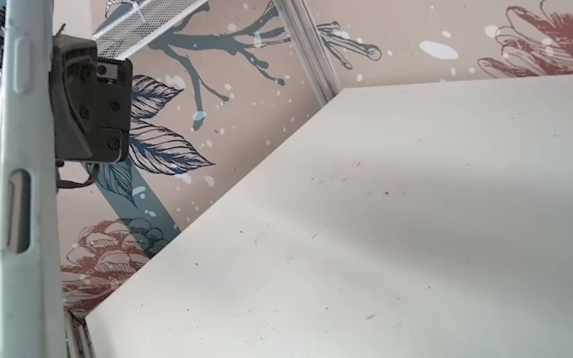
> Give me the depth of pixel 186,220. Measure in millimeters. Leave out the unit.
836
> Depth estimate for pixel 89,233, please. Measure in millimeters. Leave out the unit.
721
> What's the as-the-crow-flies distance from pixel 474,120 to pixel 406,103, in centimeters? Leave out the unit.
14.1
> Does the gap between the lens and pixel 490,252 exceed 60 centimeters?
no
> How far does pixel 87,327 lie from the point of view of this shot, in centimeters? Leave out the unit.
64.1
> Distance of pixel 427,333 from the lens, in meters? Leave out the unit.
0.395
